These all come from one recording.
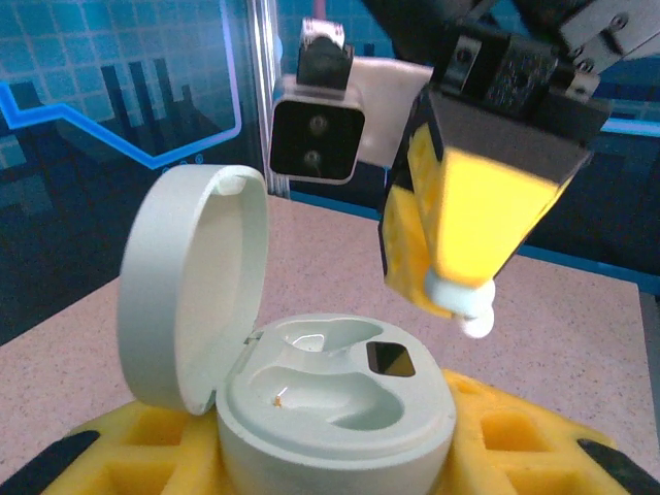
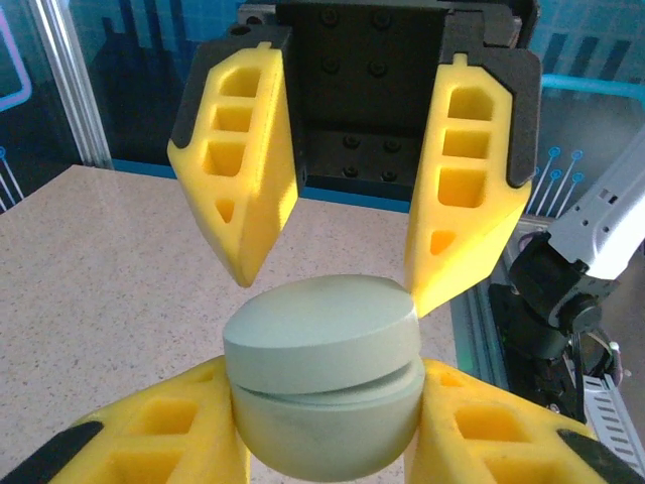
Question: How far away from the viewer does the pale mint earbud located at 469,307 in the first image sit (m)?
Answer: 0.118m

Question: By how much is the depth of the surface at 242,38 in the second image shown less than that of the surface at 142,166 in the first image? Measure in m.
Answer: 0.506m

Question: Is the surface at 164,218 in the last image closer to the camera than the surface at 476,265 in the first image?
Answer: no

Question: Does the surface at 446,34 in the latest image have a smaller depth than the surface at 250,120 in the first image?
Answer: yes

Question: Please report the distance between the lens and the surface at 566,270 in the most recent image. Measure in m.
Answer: 0.373m

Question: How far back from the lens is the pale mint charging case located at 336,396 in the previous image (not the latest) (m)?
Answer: 0.067m

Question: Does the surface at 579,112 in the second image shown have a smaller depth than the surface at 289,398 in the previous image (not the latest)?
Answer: no

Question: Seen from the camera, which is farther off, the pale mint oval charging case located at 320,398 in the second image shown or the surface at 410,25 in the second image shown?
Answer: the surface at 410,25 in the second image shown

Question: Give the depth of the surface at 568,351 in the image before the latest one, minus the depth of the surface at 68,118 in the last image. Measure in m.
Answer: -0.239m

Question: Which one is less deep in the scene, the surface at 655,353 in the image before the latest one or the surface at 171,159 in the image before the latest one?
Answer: the surface at 655,353 in the image before the latest one

